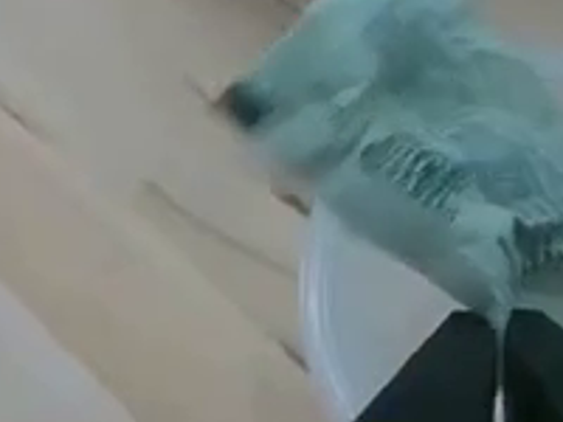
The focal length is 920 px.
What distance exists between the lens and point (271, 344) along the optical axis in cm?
27.0

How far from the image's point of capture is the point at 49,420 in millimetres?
276

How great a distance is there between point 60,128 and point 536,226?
216 mm

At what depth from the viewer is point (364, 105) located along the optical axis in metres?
0.143

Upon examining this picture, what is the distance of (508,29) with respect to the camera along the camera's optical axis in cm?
29.1

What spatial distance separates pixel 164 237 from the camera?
291mm

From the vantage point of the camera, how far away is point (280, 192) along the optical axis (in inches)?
11.36

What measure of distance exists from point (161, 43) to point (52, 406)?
12.4cm

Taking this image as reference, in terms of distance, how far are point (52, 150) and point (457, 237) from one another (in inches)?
8.18

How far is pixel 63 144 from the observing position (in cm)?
31.2

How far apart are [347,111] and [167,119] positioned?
0.562 ft

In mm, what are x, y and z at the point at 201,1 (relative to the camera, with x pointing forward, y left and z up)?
(323, 27, 73)

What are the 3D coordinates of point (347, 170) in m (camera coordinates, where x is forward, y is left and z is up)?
(0.139, -0.011, 0.006)

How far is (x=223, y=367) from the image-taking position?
0.271 m

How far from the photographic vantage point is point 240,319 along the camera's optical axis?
27.5 centimetres

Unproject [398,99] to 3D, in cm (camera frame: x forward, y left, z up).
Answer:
(14.5, -1.9, 1.8)
